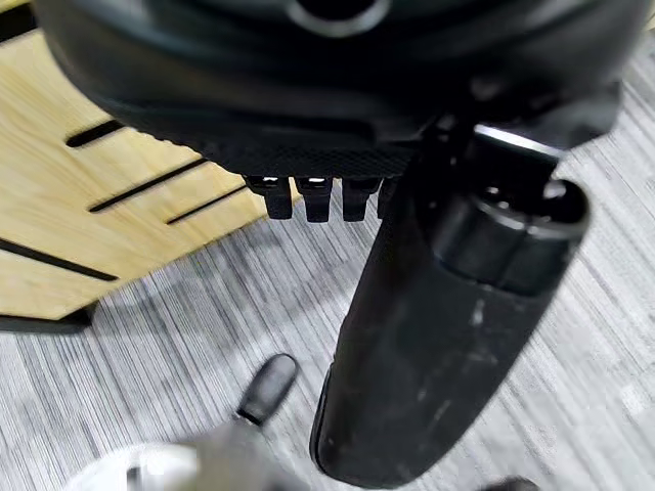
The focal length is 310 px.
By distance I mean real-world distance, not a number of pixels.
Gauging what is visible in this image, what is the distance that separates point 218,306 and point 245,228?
16.5 cm

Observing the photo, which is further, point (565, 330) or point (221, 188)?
point (565, 330)

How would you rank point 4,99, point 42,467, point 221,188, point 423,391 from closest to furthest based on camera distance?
point 423,391, point 4,99, point 221,188, point 42,467

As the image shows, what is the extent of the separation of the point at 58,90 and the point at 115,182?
11.5 cm

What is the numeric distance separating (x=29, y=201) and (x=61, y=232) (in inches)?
2.67

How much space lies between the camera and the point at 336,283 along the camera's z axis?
2.090ft

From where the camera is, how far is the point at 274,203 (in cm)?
15.0

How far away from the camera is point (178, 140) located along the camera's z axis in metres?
0.06

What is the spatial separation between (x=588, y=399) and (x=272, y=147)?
80.7cm

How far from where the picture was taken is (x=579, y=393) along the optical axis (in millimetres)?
619

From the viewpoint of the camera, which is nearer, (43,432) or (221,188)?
(221,188)

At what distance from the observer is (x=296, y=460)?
557mm

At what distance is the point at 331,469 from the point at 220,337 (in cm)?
56.9

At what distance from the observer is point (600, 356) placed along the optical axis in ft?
2.10

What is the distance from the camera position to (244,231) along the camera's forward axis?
64.8 cm

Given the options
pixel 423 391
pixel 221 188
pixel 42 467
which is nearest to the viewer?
pixel 423 391

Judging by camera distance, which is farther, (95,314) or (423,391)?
(95,314)

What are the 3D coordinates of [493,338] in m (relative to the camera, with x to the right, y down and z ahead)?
(0.028, 0.015, 0.057)

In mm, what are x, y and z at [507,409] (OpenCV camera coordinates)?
(317, 292, 603)

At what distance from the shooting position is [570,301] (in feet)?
2.18

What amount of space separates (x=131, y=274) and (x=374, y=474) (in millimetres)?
578

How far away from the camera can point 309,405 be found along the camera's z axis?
580 mm

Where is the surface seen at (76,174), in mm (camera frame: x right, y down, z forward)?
(-238, -75, 281)
